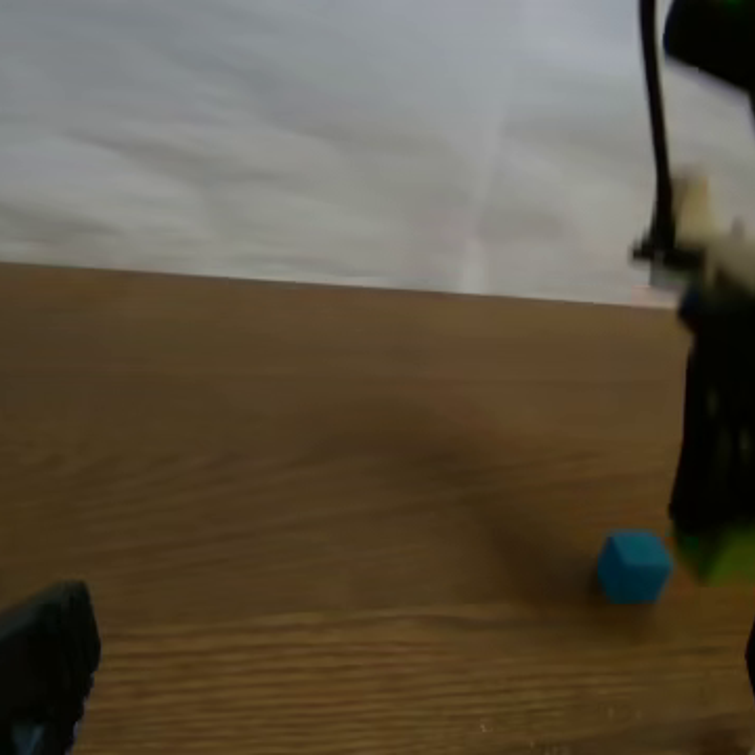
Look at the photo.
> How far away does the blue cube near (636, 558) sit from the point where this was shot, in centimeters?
approximately 34.7 centimetres
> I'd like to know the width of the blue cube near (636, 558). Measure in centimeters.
approximately 3.6 centimetres
